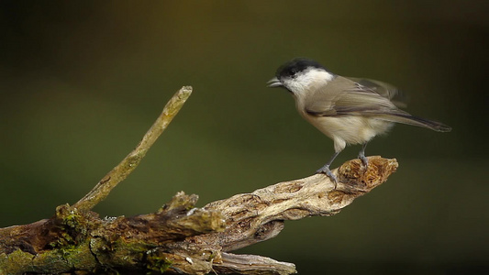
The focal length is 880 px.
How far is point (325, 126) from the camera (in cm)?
52.0
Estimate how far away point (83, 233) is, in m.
0.409
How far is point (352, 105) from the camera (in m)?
0.516
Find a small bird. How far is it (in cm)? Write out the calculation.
Location: (344, 105)
Edges: (272, 78), (447, 131)
Apparent size = sqrt((447 - 272)**2 + (131 - 78)**2) = 183 px
Physical size ~ 10.8 cm
Depth = focal length * physical size / apparent size = 880 * 10.8 / 183 = 51.9 cm
